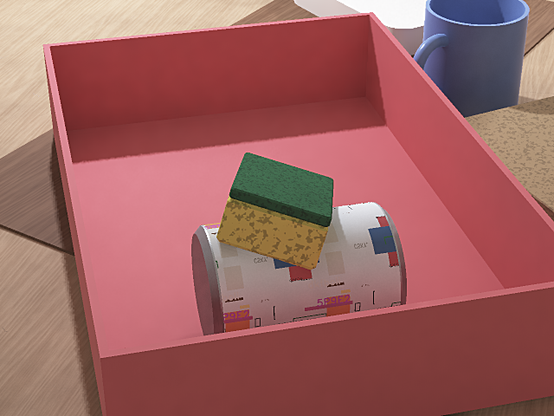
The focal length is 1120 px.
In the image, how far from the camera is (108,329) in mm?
663

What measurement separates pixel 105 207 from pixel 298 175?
7.05 inches

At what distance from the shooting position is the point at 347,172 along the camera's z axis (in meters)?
0.820

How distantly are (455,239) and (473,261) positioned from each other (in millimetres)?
27

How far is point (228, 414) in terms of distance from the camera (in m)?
0.565

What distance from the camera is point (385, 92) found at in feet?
2.872

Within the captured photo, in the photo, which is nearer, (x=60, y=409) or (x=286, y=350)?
(x=286, y=350)

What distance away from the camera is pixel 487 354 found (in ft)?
1.930

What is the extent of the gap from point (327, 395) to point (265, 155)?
30.2 centimetres

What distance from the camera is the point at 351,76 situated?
3.001ft

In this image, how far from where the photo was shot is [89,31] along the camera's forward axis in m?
1.061

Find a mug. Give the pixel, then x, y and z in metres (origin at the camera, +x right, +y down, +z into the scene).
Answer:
(475,51), at (0.152, -0.119, 0.856)

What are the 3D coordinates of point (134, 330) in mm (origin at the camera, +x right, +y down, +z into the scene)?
(-84, 72, 662)

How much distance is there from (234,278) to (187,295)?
0.327ft

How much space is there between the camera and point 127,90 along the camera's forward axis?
873 millimetres

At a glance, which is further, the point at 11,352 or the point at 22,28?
the point at 22,28

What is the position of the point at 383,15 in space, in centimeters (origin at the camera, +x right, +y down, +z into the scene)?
(10.2, -18.5, 107.9)

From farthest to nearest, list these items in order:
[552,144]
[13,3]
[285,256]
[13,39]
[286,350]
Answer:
[13,3], [13,39], [552,144], [285,256], [286,350]
